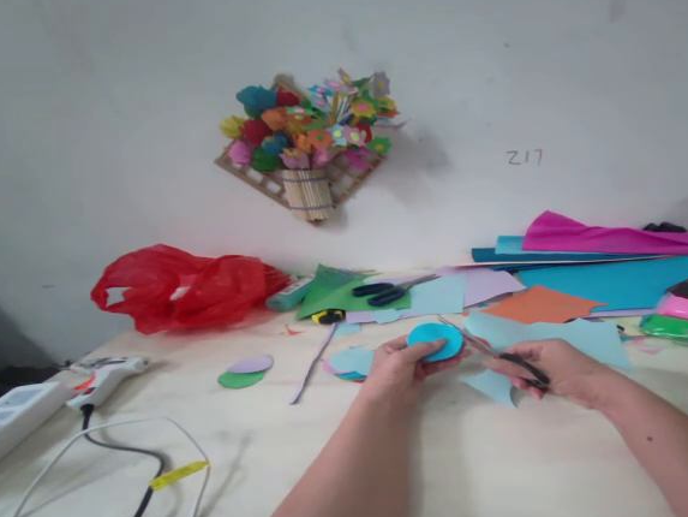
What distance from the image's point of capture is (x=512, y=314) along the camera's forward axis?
52.2 cm

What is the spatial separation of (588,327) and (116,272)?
2.409 ft

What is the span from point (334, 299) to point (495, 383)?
1.288ft

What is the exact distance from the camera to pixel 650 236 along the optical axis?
2.003 ft

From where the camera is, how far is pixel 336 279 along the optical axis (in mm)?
800

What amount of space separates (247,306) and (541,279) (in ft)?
1.642

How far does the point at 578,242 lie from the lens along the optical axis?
67.1 centimetres

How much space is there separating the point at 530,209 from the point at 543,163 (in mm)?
108

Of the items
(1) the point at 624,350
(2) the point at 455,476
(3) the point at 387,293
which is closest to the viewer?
(2) the point at 455,476

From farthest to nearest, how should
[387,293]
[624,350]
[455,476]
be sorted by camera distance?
[387,293] → [624,350] → [455,476]

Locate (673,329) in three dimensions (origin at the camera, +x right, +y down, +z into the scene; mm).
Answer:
(409, 109, 388)

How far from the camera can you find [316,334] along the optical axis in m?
0.582

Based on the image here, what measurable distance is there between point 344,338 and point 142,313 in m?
0.340

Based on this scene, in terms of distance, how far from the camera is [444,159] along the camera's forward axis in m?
0.721

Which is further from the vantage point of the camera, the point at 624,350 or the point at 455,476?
the point at 624,350

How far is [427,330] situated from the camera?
39.8cm

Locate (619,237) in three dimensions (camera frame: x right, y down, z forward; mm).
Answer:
(508, -60, 636)

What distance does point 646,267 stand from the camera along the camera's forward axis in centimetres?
57.0

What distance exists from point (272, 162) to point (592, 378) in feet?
2.218

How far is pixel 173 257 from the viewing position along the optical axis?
0.758 m

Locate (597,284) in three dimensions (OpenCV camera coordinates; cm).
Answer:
(40.4, 4.9, 54.0)

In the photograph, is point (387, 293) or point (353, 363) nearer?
point (353, 363)
